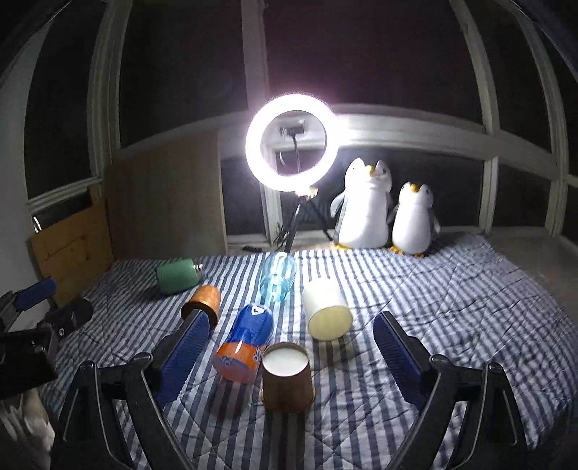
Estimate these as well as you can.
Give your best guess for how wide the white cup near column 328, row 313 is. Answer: roughly 6.8 cm
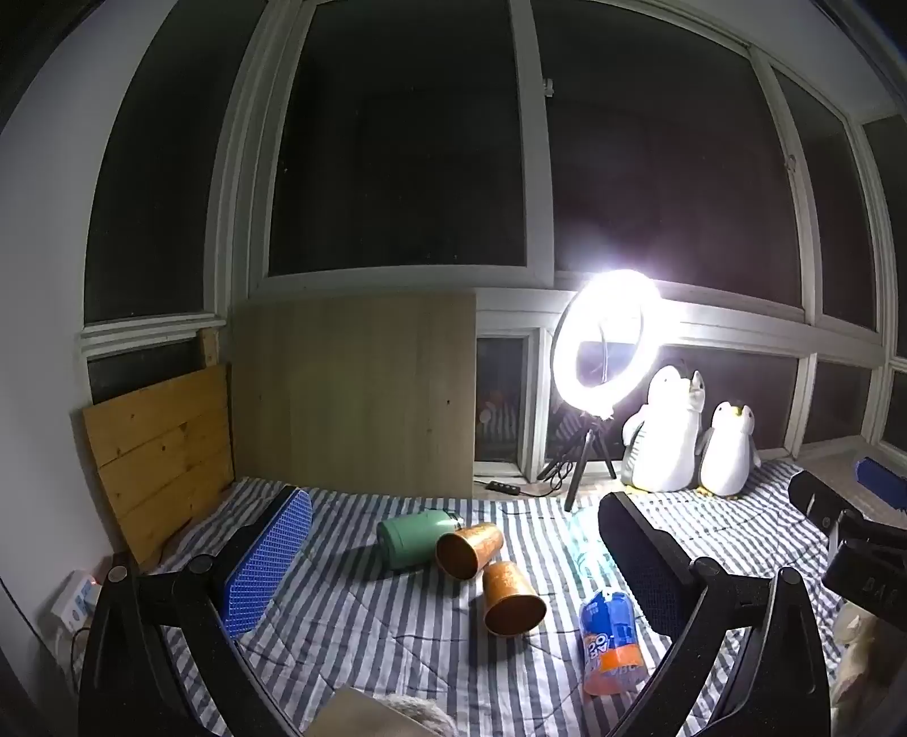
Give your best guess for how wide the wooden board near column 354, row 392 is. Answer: roughly 39.9 cm
